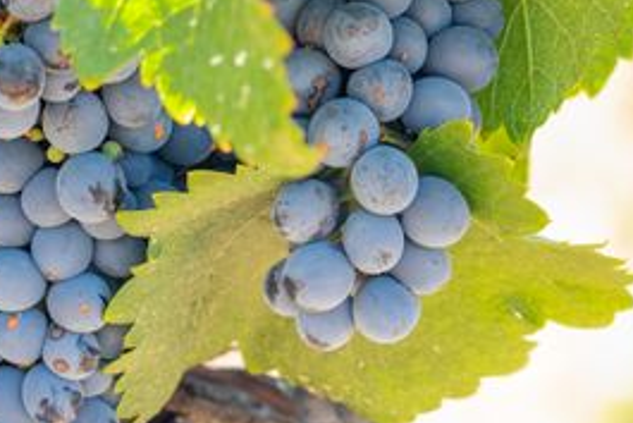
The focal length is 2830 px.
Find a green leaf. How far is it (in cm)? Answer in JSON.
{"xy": [364, 371], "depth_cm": 67.3}
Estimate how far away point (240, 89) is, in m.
0.532
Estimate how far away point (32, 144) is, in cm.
61.1
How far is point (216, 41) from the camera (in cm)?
53.5
